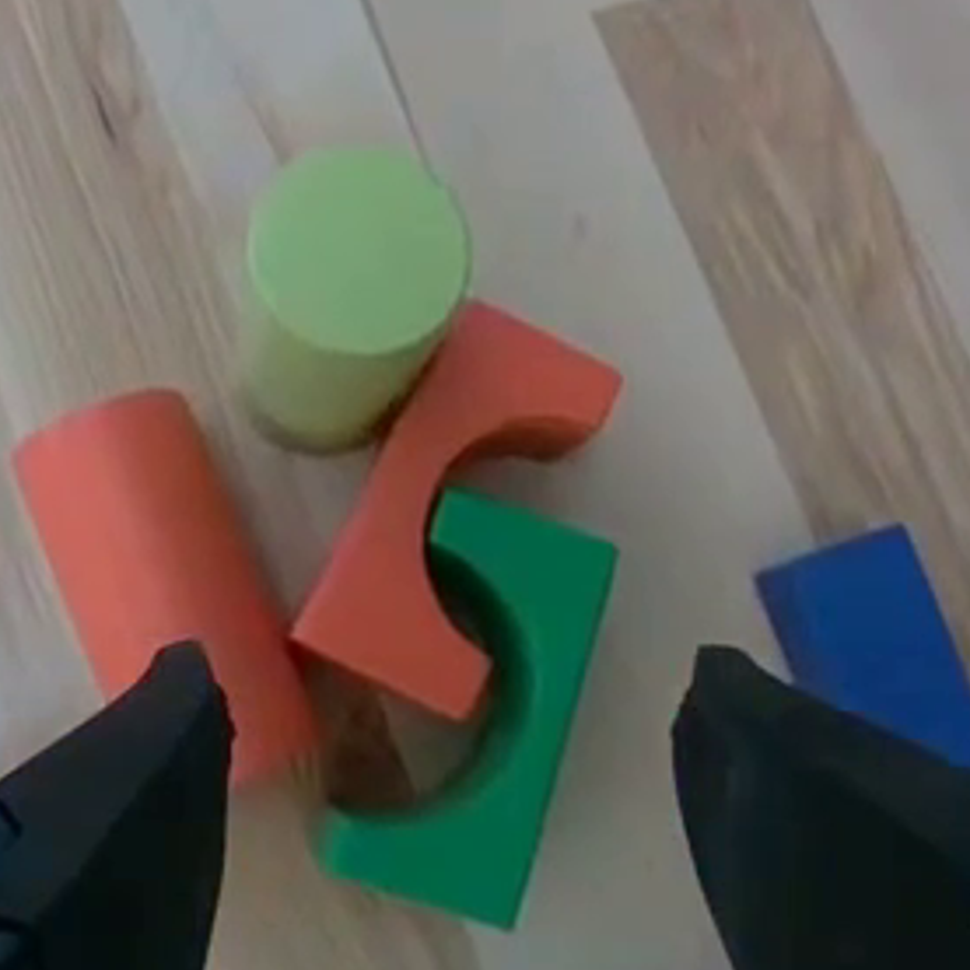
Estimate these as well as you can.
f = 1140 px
Q1. Packing a shelf left to right in the order shown in the photo, does the red cylinder @ (145, 555) go in after or before the light green cylinder @ (351, 271)?
A1. before

Q2. After trading the spots of the blue block @ (877, 642) and the red cylinder @ (145, 555), which way would the blue block @ (877, 642) have moved in the picture, right or left?
A2. left

Q3. If the red arch @ (390, 544) were mistakenly moved to exactly where the blue block @ (877, 642) is, would it shift to the left or right?
A3. right

